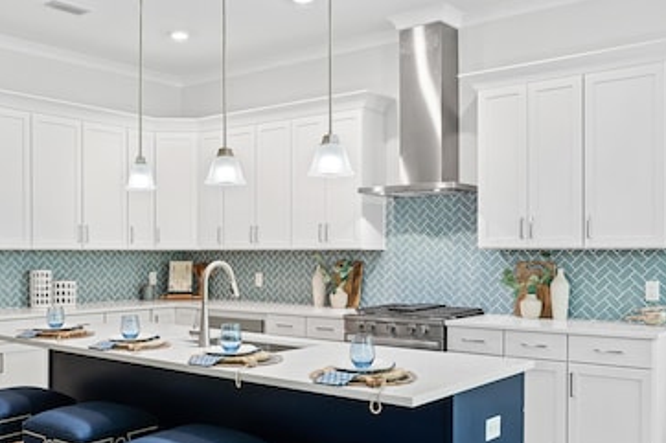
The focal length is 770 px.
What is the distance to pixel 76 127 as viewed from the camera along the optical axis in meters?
5.97

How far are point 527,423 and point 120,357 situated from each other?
2625 millimetres

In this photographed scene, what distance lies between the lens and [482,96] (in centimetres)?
517

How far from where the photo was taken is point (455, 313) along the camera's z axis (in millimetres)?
5176

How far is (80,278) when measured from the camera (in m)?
6.30

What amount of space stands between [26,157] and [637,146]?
13.6ft

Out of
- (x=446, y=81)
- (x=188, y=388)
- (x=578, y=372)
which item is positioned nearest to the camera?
(x=188, y=388)

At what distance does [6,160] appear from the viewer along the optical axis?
5482 millimetres

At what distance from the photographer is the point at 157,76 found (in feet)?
23.4

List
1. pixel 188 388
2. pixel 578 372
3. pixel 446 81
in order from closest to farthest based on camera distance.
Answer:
pixel 188 388 < pixel 578 372 < pixel 446 81

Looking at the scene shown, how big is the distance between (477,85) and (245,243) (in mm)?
2306

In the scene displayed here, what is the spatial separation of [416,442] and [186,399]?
1.17 metres

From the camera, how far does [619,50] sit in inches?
181

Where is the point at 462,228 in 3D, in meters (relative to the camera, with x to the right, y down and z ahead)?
(0.92, 0.06, 5.58)

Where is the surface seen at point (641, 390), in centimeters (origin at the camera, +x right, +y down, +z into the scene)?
(167, 93, 429)

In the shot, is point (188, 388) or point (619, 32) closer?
point (188, 388)

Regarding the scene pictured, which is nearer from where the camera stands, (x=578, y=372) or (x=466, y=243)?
(x=578, y=372)

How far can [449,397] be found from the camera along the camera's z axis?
8.58 feet

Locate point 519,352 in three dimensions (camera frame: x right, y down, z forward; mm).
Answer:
(1115, 787, 4684)

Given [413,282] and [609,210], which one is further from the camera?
[413,282]

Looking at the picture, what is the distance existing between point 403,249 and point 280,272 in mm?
1260

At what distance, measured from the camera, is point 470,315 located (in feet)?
17.1

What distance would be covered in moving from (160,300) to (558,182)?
3534 millimetres
